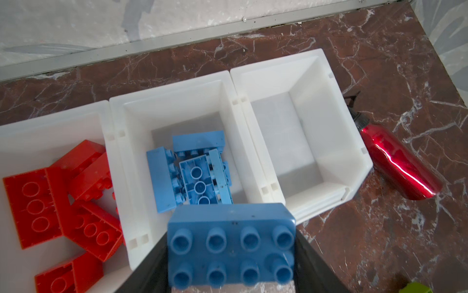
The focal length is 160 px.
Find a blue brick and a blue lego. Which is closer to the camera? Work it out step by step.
Blue brick: at (194, 144), depth ≈ 19.9 cm
Blue lego: at (231, 243), depth ≈ 7.7 cm
Depths: 7.7 < 19.9
Closer to the camera: blue lego
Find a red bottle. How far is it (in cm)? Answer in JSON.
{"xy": [416, 182], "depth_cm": 22.5}
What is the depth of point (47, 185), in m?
0.16
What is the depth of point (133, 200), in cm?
14.0
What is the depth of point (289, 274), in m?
0.07
